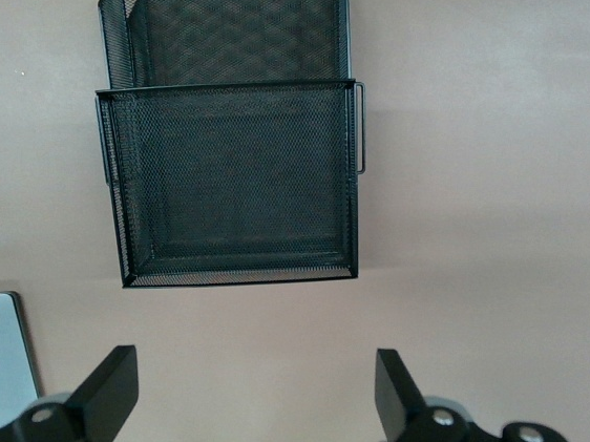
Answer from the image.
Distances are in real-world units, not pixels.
The segment joining the spot at pixel (x=79, y=83) and the spot at pixel (x=131, y=19) has a length of 5 inches.
The range from the camera to the spot at pixel (x=338, y=16) is 20 inches.
In the real scene, the spot at pixel (x=294, y=353) and the spot at pixel (x=396, y=273) are separated by 7 inches, point to point.
From the viewpoint of this photo, the spot at pixel (x=79, y=83) is 20 inches away.
